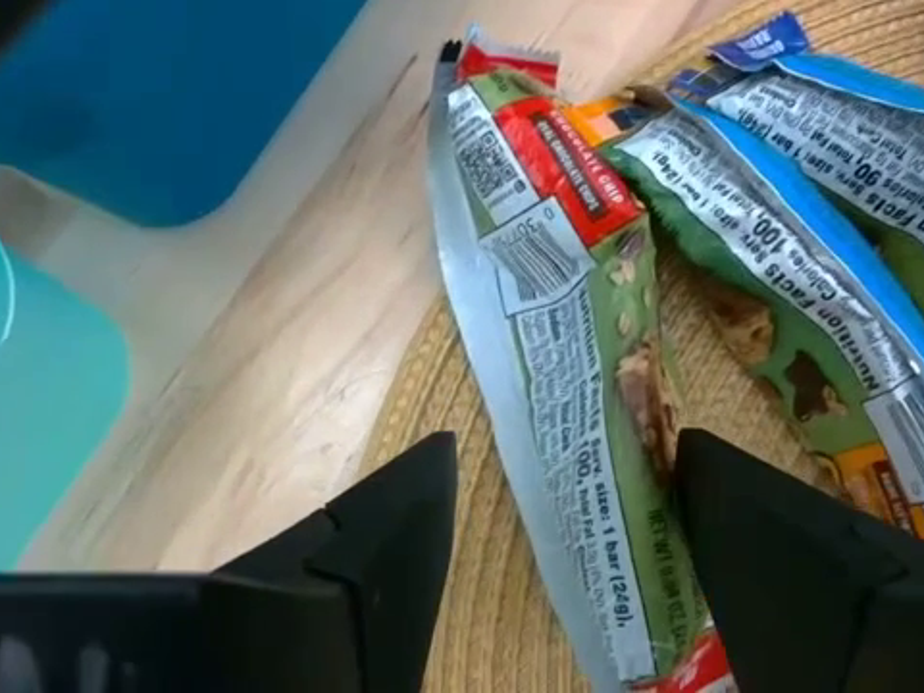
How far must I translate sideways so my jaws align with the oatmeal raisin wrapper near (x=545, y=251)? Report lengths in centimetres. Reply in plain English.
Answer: Just about 0.4 centimeters to the left.
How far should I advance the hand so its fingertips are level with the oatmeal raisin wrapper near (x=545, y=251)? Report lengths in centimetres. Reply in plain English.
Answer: Approximately 2.3 centimeters.
